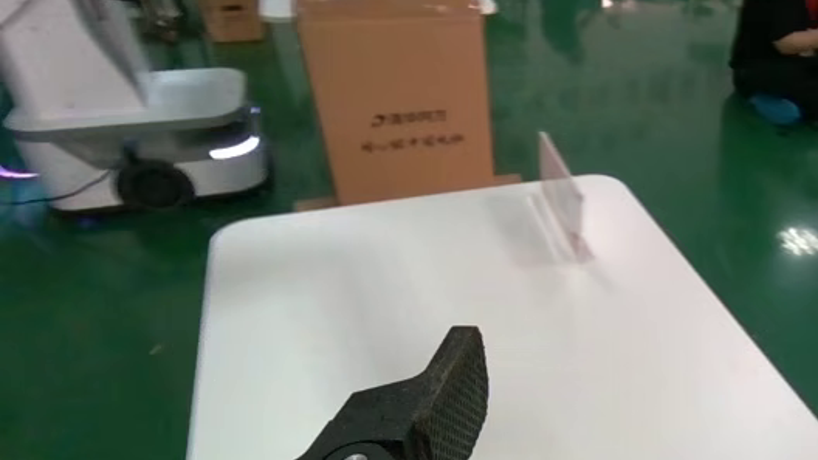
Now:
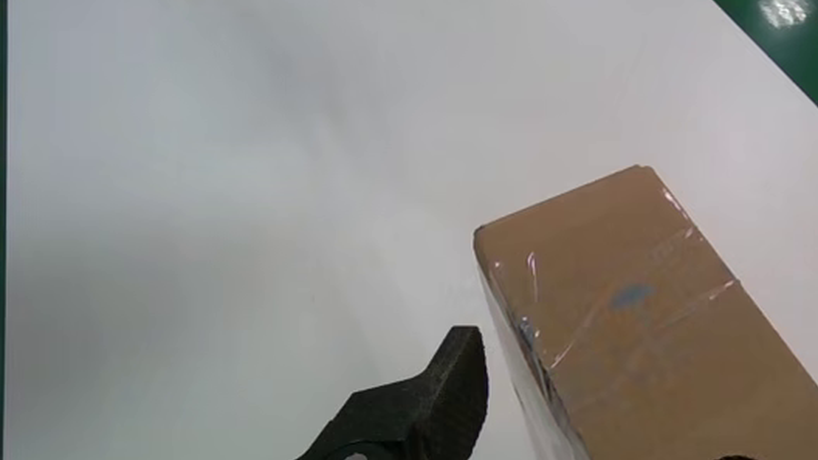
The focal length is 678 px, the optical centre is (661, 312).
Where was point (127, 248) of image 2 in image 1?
out of view
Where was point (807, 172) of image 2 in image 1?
out of view
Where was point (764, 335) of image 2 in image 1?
out of view
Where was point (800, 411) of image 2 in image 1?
out of view
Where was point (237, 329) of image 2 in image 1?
out of view
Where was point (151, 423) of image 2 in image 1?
out of view
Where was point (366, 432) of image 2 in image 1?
on the gripper
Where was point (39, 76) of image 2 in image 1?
[214, 411]
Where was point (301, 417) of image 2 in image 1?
out of view
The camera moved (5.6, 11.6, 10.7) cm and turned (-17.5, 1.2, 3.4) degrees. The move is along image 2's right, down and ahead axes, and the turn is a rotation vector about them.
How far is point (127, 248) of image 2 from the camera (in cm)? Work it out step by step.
In image 1: out of view, so can't triangulate
Depth ≈ 45.7 cm
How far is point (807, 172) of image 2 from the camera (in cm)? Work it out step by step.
In image 1: out of view, so can't triangulate
Depth ≈ 49.4 cm
